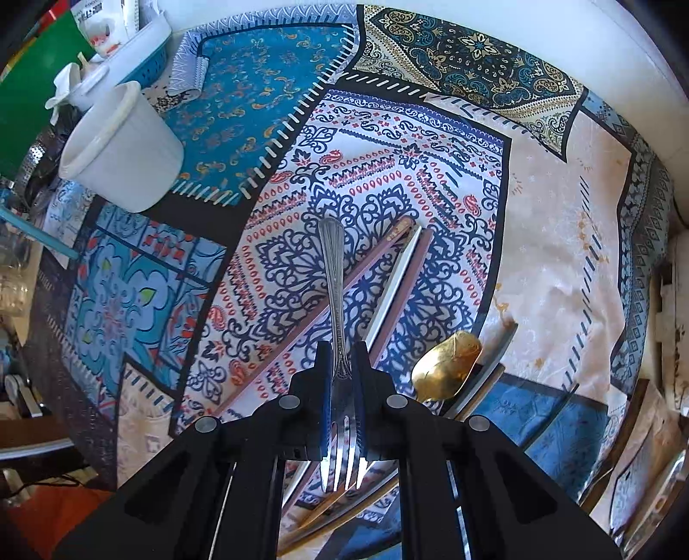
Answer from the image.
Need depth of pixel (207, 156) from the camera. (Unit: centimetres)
Around 19.4 centimetres.

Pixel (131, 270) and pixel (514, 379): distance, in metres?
Around 0.313 metres.

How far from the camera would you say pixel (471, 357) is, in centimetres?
Around 13.7 centimetres.

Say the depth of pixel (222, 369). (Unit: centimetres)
Around 16.1 centimetres.

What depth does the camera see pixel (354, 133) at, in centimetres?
Around 18.6 centimetres.

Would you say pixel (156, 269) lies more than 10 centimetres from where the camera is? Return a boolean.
True

